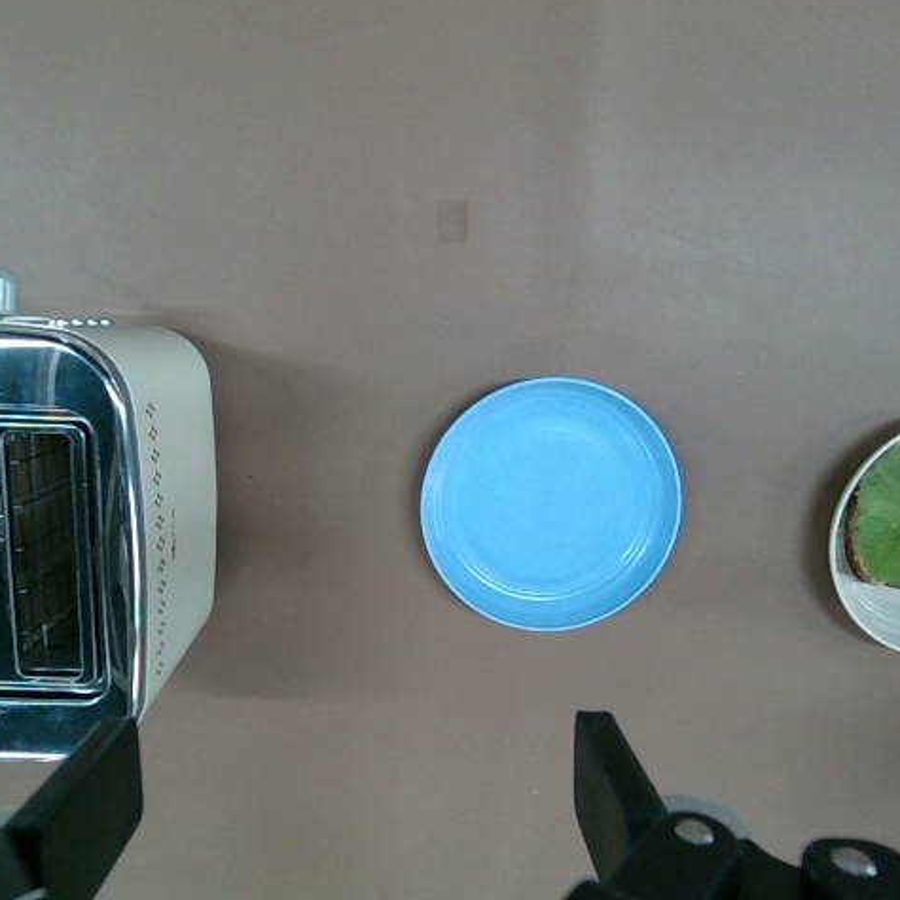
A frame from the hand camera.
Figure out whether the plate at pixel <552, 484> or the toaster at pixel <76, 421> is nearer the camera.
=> The toaster.
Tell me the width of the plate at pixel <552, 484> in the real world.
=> 7.8 inches.
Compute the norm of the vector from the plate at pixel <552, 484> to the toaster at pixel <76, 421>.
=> 13.5 inches.
